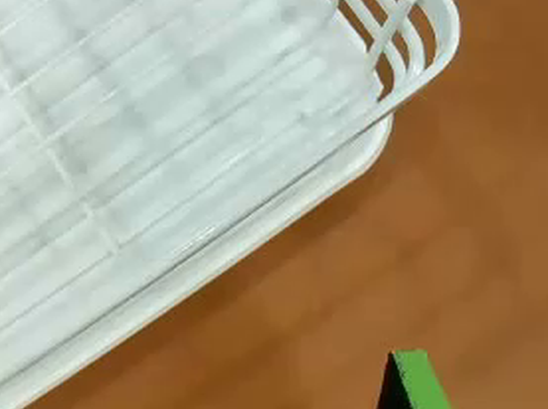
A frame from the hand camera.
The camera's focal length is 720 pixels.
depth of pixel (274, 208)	11.4 in
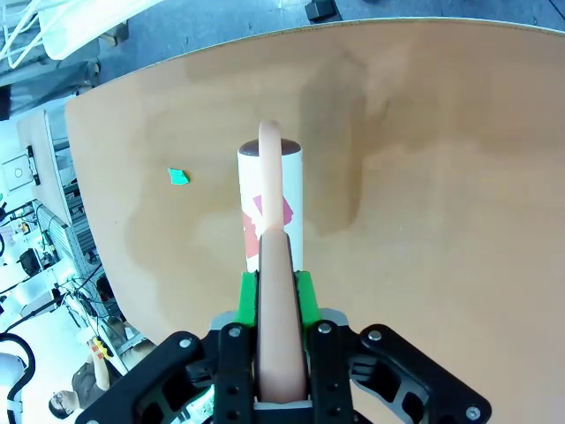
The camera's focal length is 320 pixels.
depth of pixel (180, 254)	17.5 in
